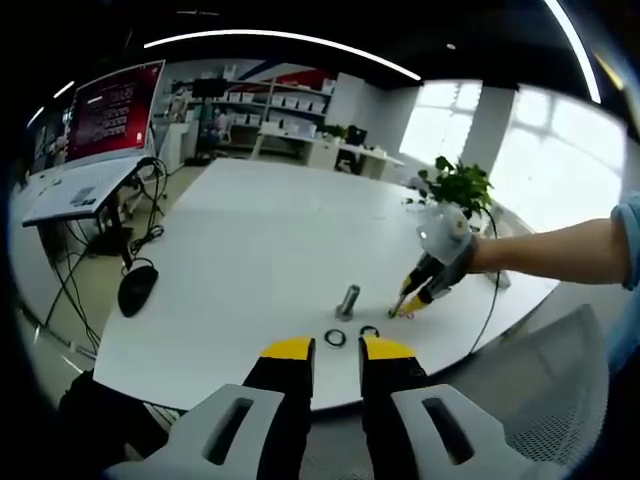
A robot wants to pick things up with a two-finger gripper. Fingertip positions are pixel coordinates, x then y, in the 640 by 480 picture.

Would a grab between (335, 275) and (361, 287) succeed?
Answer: No

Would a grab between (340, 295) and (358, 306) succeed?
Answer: Yes

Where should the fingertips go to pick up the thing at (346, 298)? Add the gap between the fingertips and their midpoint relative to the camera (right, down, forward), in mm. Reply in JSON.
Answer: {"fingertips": [[335, 294], [363, 307]], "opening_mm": 51, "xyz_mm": [29, 97, 347]}

